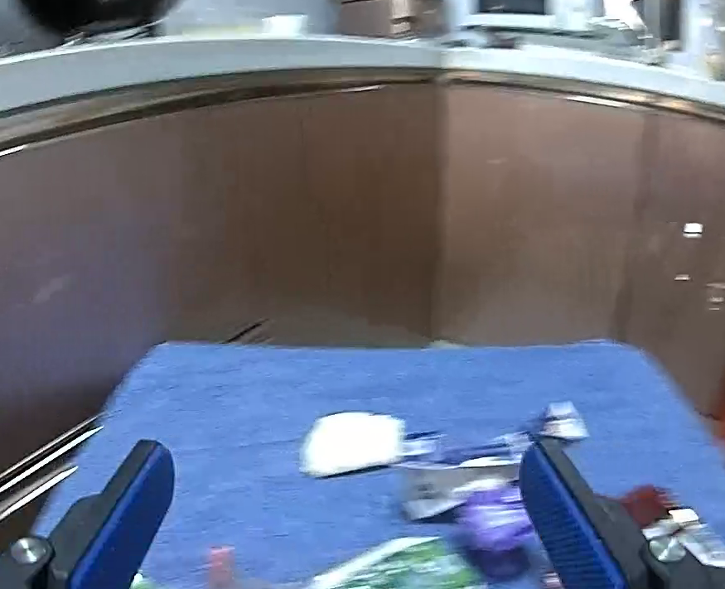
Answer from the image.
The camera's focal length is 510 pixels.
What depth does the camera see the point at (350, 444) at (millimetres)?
395

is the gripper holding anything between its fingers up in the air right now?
no, the fingers are open with nothing gripped between them.

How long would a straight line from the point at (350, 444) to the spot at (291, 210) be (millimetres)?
403

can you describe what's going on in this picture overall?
a gripper with two dark, blue-padded fingers is held open over a surface covered in blue cloth. a bunch of small items are scattered near the front, including a white object, something purple and a green and white packet. brown panels with a light counter on top run along the back.

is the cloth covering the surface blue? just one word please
yes

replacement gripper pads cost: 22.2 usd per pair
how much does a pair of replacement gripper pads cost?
22.2 usd

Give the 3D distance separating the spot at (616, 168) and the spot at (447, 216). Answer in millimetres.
402

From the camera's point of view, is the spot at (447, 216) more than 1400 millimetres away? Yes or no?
no

